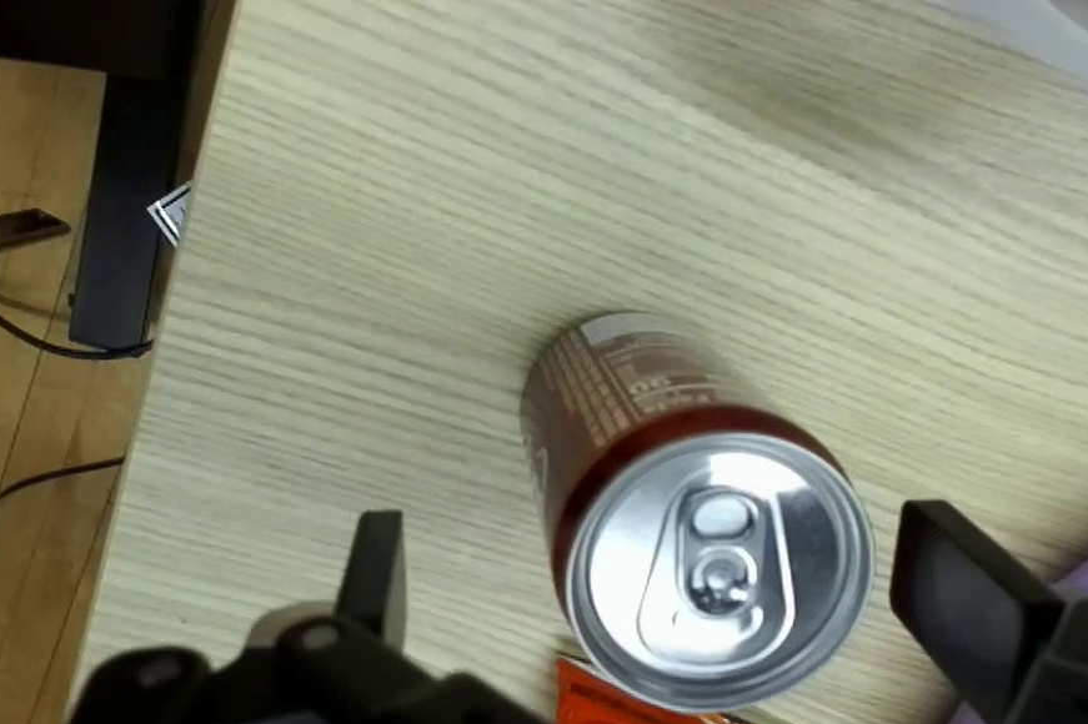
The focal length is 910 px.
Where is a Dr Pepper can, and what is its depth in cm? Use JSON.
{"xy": [712, 559], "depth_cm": 15.9}
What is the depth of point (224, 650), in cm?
28.1
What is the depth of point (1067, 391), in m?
0.26
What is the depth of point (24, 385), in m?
1.01
